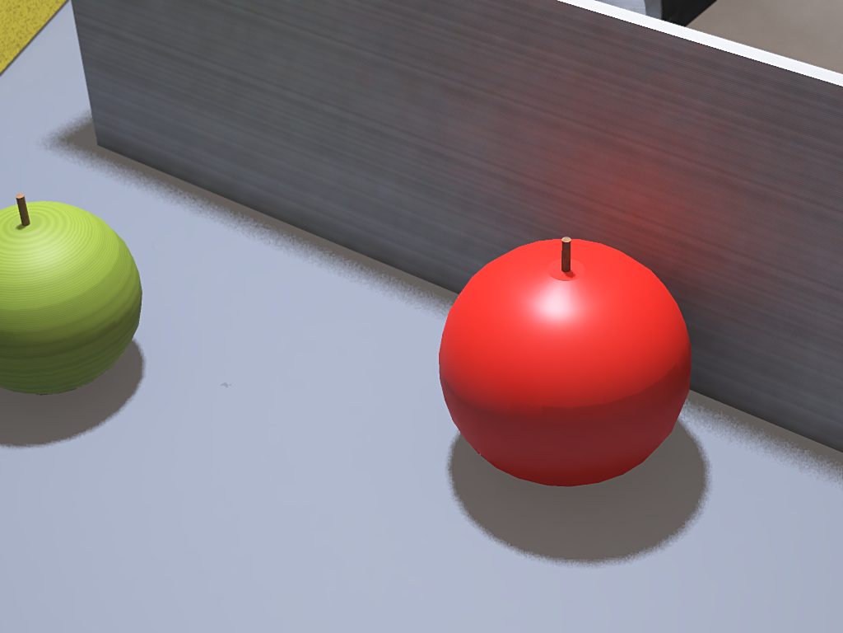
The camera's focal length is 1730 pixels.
Find the depth of point (606, 1).
[A] 257.5 centimetres [B] 32.7 centimetres [C] 65.1 centimetres [D] 129.5 centimetres
C
Please tell me the depth of point (153, 533) as seen from the camera.
[A] 49.6 centimetres [B] 31.0 centimetres
A
Tell me the distance from the camera to point (209, 496).
[A] 24.4 centimetres [B] 50.7 centimetres
B
Can you tell me which is farther away, point (393, 150) or point (596, 575)?
[A] point (393, 150) [B] point (596, 575)
A
Depth reading at point (482, 155)?
[A] 24.5 centimetres [B] 36.2 centimetres [C] 53.6 centimetres
C
